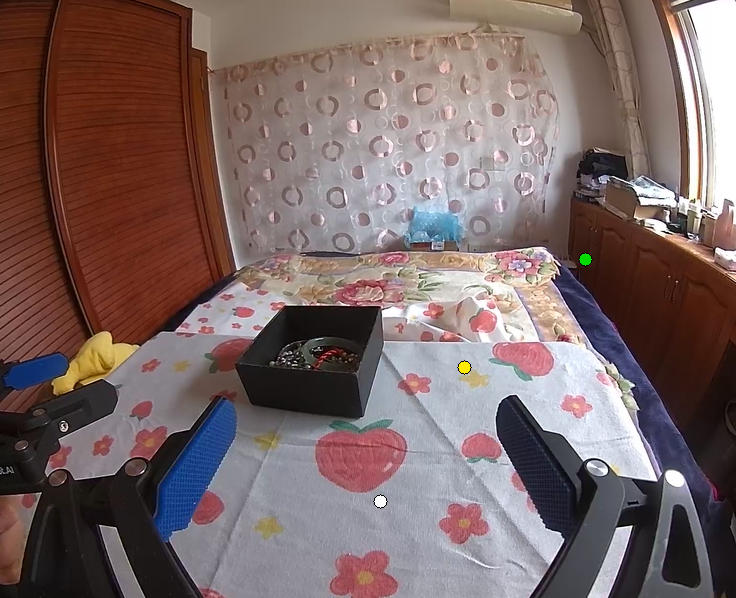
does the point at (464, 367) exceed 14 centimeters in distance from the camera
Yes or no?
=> Yes.
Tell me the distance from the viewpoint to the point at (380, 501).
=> 20.8 centimeters.
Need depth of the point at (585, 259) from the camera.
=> 170.5 centimeters.
